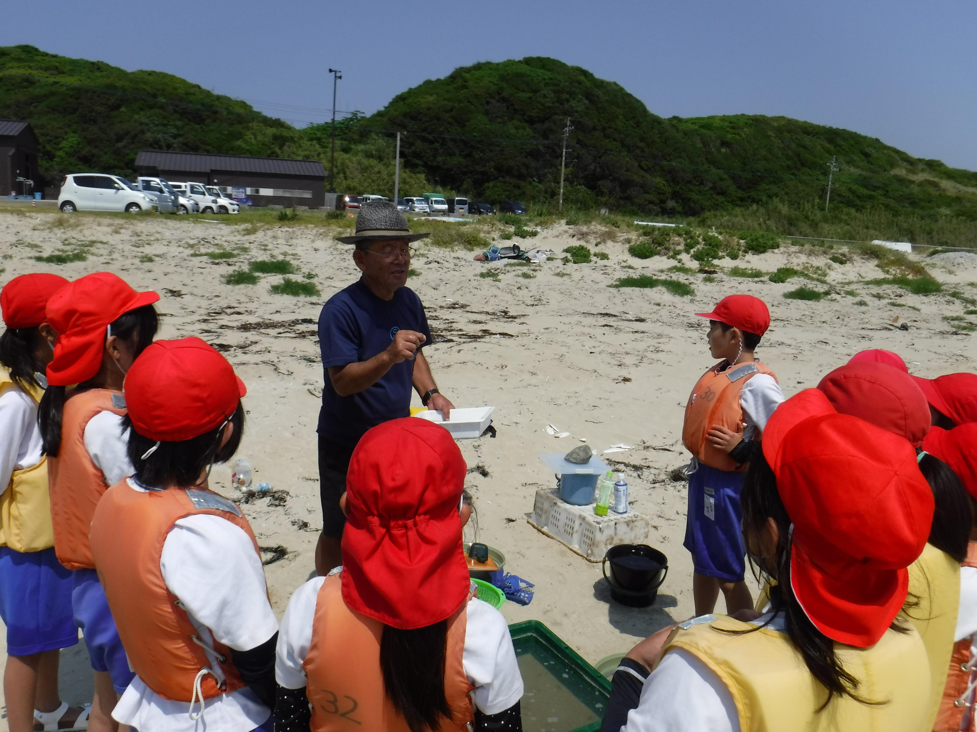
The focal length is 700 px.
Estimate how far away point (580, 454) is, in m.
4.668
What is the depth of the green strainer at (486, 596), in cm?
366.4
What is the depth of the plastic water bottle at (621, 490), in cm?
469.1
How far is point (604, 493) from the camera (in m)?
4.734
